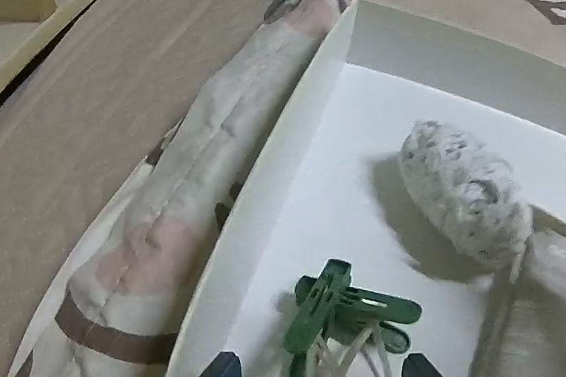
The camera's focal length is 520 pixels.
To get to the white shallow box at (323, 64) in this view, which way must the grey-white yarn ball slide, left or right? left
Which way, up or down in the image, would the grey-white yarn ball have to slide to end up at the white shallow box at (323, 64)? up
